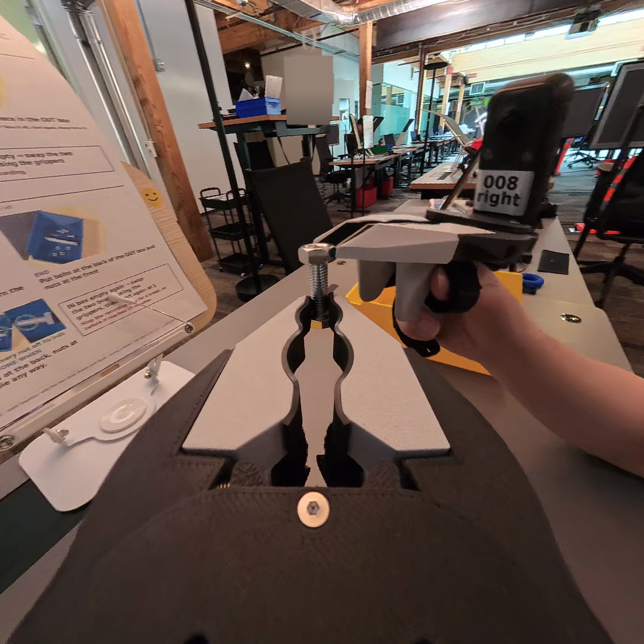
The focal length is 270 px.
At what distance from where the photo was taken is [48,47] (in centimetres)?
266.4

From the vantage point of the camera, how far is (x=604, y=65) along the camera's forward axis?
4642 mm

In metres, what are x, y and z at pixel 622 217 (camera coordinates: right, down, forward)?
(1.731, -0.605, 1.559)

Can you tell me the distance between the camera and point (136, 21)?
2050mm

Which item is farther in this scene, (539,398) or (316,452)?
(316,452)

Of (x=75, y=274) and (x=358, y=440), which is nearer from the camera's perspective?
(x=358, y=440)

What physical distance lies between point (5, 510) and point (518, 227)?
0.59 meters

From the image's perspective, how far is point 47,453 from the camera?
0.37m

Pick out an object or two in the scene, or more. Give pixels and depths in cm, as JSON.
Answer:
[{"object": "worktop", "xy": [575, 334], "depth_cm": 52.1}, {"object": "nut", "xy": [315, 253], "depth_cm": 12.7}]

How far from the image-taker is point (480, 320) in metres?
0.22

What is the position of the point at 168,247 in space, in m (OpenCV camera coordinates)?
(-0.211, -0.103, 0.372)

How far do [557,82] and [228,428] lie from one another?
0.792 ft

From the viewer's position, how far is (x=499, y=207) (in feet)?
0.68

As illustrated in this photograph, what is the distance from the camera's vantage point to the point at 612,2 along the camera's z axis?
4057 millimetres

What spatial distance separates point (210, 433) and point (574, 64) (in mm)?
7967

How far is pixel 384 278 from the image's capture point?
0.20 m

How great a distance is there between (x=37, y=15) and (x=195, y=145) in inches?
82.87

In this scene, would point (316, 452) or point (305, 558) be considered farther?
point (316, 452)
